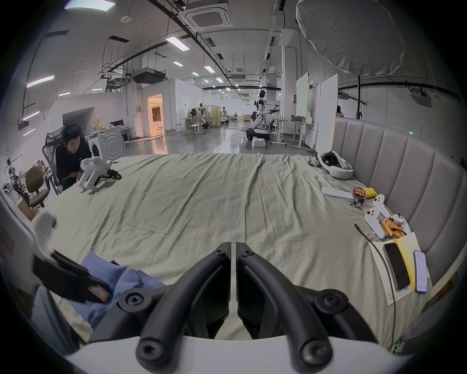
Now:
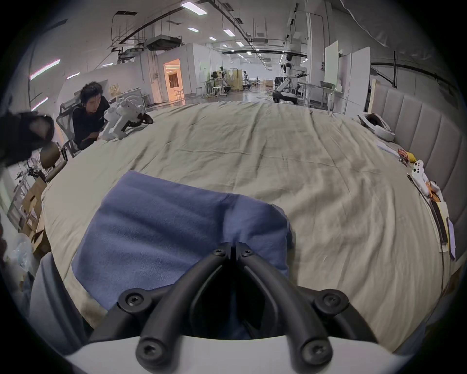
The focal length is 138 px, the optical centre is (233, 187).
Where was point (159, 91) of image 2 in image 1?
[141, 124]
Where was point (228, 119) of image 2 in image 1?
[174, 186]
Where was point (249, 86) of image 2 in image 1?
[228, 122]
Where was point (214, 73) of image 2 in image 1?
[193, 110]
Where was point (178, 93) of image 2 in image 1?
[159, 128]
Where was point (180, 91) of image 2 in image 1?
[161, 126]
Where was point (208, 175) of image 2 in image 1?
[139, 253]
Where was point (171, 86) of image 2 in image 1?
[154, 120]
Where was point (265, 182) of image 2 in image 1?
[172, 263]
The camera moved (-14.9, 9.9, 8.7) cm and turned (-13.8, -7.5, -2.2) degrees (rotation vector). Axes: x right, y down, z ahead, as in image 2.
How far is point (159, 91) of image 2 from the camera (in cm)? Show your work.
Same point in image 1: (141, 124)
Lens distortion: too large to triangulate
Depth ≈ 533.9 cm
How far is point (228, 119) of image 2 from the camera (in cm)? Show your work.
Same point in image 1: (174, 186)
Lens distortion: too large to triangulate
Depth ≈ 45.8 cm
